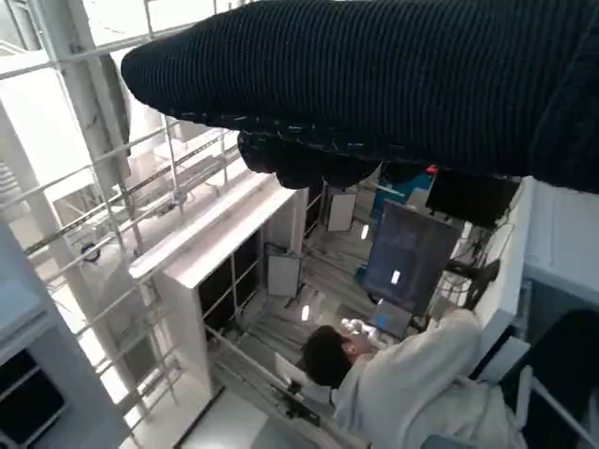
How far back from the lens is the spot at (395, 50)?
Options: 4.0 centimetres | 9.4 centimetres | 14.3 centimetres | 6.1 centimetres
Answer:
6.1 centimetres
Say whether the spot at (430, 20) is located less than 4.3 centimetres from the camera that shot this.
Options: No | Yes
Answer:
No
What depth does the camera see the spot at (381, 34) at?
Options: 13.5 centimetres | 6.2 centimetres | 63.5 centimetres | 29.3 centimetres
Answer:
6.2 centimetres
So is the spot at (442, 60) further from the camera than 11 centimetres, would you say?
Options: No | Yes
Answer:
No
